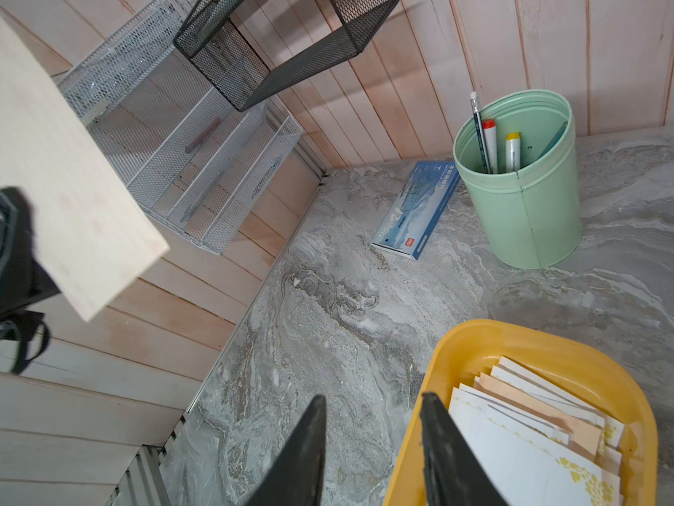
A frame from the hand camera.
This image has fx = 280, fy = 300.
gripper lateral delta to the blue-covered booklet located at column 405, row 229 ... right: 2 in
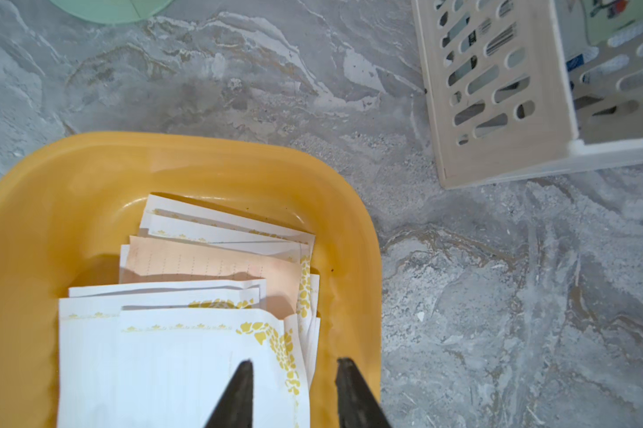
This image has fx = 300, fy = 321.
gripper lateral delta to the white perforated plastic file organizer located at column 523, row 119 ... right: 4 in
